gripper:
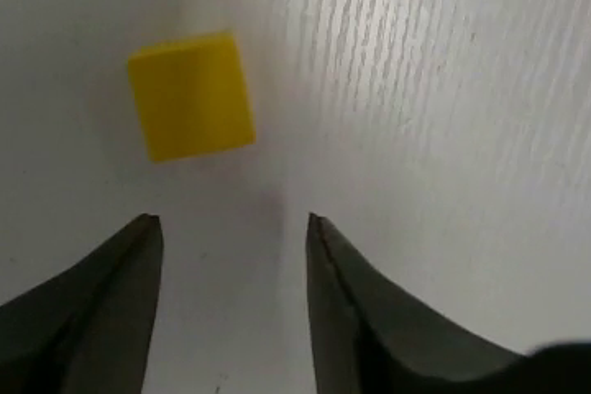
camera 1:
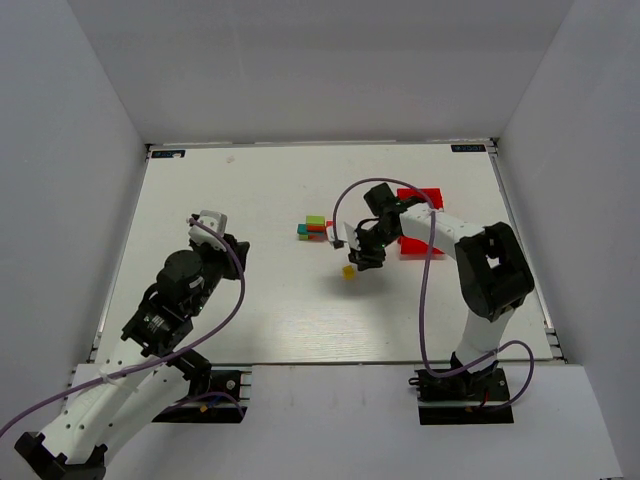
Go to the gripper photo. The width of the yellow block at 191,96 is 2.5 cm.
